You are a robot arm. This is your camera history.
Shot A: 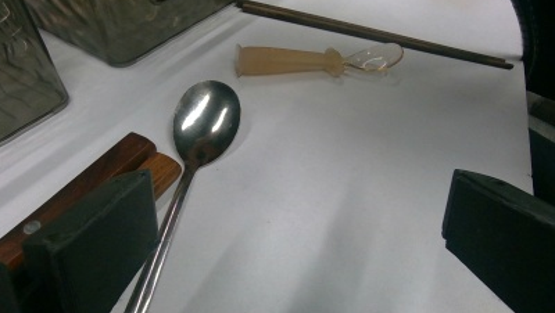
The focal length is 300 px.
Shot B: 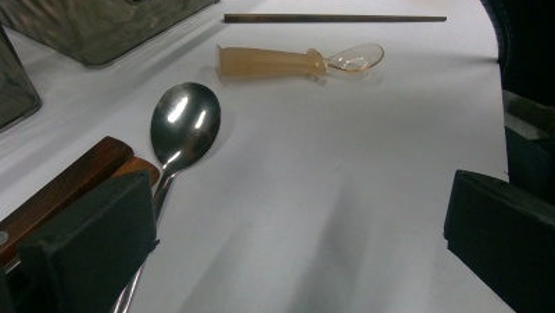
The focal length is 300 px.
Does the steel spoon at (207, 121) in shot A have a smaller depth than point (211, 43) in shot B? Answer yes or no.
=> Yes.
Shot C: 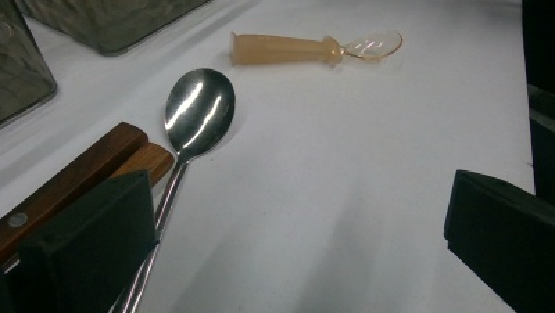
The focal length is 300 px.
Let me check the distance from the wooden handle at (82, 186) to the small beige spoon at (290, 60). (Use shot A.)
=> 5.9 inches.
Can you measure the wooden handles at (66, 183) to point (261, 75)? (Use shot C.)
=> 5.1 inches.
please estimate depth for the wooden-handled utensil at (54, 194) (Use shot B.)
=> 4.9 inches.
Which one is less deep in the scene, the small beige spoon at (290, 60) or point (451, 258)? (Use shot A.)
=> Point (451, 258).
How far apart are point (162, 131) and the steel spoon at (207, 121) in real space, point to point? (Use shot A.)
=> 1.1 inches.
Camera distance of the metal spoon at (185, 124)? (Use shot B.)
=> 6.2 inches.
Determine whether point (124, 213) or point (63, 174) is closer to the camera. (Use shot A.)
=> Point (124, 213).
